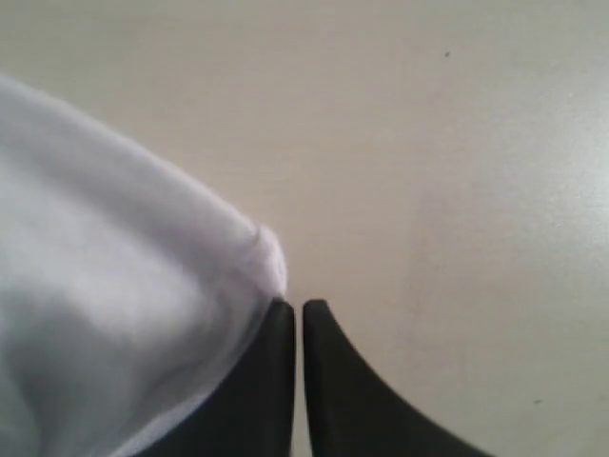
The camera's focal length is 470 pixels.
In terms of distance to the camera, between pixel (310, 65) and pixel (16, 24) the larger belongs to pixel (310, 65).
Of pixel (490, 407) and pixel (302, 45), the more remote from the camera is pixel (490, 407).
As the crow flies, pixel (487, 137) to pixel (310, 65) is 0.06 meters.
